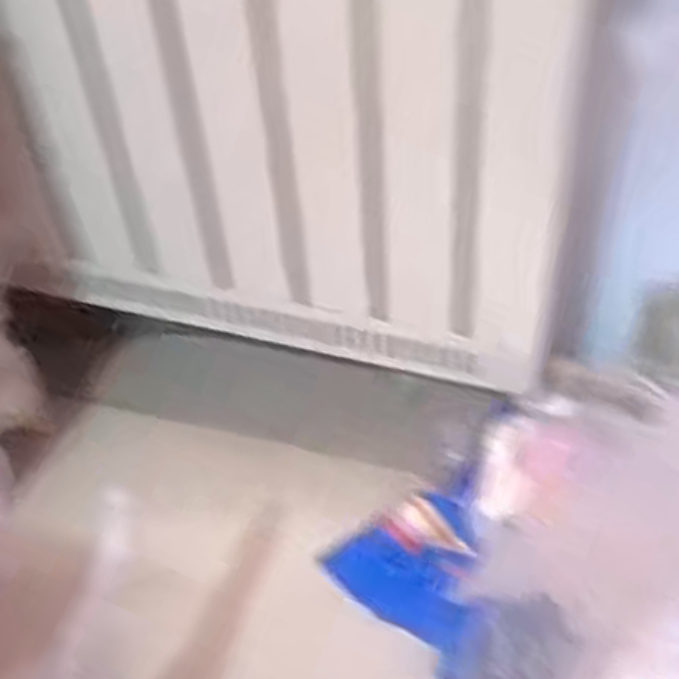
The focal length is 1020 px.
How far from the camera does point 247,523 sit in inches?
42.83

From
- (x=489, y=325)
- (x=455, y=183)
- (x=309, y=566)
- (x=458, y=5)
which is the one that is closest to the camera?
(x=458, y=5)

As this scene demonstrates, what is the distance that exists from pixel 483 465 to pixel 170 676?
0.38m

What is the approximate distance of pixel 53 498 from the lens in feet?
3.77

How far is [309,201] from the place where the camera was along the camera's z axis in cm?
95.0

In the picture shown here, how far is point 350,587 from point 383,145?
0.46m

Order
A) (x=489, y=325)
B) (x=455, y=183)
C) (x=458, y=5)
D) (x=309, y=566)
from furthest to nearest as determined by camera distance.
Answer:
(x=309, y=566), (x=489, y=325), (x=455, y=183), (x=458, y=5)

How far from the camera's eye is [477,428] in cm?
104.5

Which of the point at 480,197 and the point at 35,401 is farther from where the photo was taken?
the point at 35,401

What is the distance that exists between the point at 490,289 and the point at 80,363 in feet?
1.59

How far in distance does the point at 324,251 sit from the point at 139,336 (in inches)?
10.99

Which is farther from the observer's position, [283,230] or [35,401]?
[35,401]

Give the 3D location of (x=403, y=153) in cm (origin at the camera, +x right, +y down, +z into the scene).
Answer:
(5.3, -15.4, 85.6)

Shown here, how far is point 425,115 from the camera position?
2.712ft

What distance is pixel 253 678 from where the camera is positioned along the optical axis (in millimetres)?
1020

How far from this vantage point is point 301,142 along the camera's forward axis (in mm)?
909

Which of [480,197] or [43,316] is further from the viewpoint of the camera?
[43,316]

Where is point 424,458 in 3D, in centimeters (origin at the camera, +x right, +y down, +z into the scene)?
(9.4, 13.3, 112.4)

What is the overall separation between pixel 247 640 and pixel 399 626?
0.16 meters

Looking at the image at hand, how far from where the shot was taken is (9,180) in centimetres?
101.8

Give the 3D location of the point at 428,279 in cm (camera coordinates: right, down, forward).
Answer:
(8.3, -5.6, 94.7)

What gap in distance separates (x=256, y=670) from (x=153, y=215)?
1.568 ft

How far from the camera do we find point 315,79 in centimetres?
85.9
